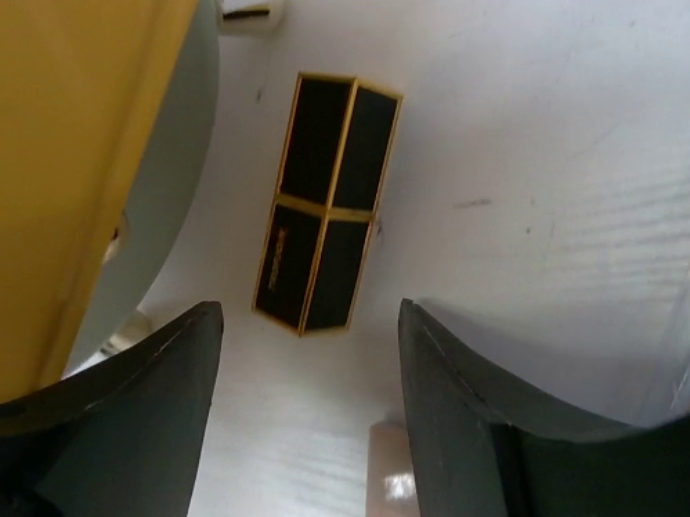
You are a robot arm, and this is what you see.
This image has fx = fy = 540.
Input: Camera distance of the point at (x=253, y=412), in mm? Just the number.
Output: 202
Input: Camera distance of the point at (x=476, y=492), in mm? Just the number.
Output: 74
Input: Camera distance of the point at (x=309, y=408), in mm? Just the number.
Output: 183
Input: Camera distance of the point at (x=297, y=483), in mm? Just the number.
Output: 186
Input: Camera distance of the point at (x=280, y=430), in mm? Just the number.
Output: 192
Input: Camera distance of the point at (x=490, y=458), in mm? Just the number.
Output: 68
